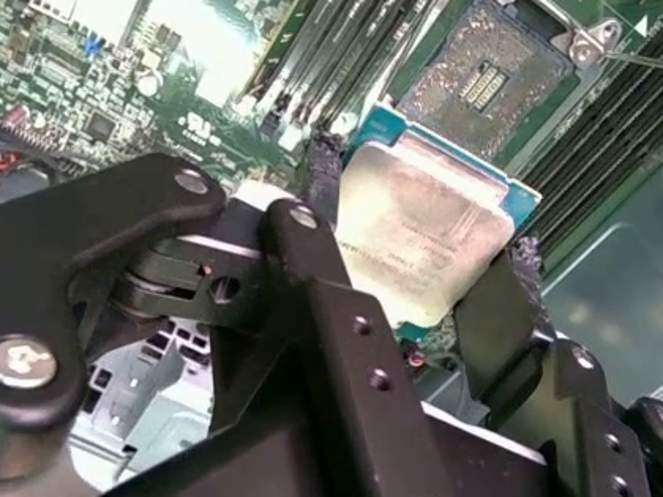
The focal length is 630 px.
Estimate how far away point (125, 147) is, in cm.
29.2
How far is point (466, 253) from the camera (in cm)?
14.9
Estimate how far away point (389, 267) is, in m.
0.151
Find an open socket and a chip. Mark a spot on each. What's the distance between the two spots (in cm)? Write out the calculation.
Open socket: pixel (485, 71), depth ≈ 26.2 cm
Chip: pixel (403, 218), depth ≈ 14.4 cm
Difference across the image ≈ 8.3 cm
Depth difference = 26.2 - 14.4 = 11.8 cm
Total distance = √(difference across the image² + depth difference²) = √(8.3² + 11.8²) = 14.4 cm
